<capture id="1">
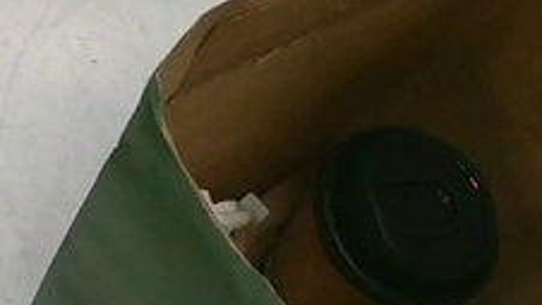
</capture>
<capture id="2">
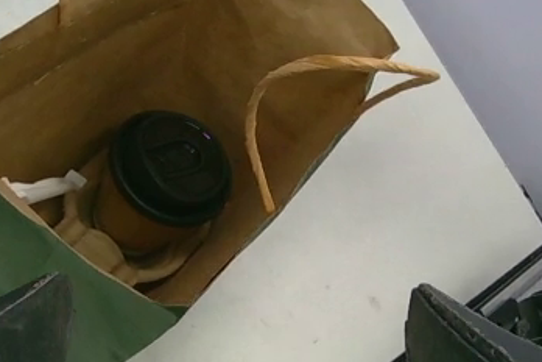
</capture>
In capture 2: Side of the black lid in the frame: left.
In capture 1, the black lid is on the right.
